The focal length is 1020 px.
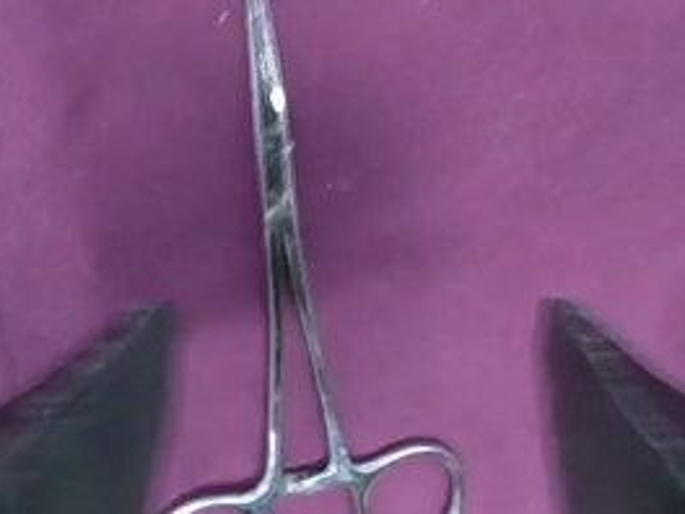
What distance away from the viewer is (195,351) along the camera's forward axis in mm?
189

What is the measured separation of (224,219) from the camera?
7.04 inches

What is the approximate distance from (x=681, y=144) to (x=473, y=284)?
0.165 ft

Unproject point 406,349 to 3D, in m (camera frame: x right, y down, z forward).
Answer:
(0.013, 0.018, 0.201)

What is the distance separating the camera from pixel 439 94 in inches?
7.05

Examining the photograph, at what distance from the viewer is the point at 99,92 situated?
164 millimetres

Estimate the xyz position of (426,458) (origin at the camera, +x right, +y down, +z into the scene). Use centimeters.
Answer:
(1.8, 4.1, 21.4)

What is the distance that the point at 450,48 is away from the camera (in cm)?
17.6

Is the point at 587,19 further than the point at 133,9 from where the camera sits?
Yes

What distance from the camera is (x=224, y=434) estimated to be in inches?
7.80

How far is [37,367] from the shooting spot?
0.18 m

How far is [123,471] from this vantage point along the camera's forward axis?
12.3cm

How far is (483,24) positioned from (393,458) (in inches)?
3.55

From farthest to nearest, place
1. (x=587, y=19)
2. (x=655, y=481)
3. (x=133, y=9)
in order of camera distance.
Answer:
(x=587, y=19)
(x=133, y=9)
(x=655, y=481)

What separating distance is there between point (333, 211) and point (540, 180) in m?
0.04

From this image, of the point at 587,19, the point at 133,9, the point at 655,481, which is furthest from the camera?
the point at 587,19

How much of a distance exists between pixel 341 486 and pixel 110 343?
0.306 feet

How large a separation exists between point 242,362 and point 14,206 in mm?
51

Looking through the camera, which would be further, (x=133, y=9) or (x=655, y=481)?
(x=133, y=9)

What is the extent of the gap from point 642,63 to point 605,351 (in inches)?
3.36

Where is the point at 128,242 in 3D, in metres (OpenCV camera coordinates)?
(-0.036, -0.003, 0.176)

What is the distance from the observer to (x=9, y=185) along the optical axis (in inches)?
6.56
